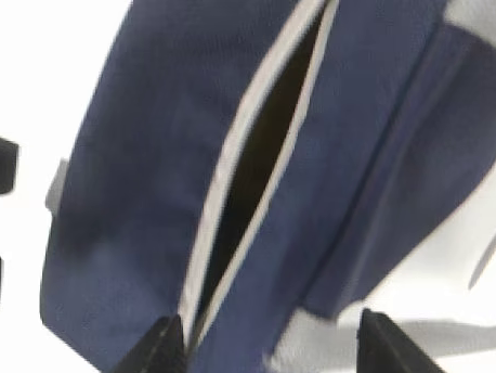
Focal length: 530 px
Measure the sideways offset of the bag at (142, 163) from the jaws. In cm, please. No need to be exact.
4 cm left
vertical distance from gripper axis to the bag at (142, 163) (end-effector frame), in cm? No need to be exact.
3 cm up
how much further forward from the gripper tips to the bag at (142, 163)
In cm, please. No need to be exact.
6 cm
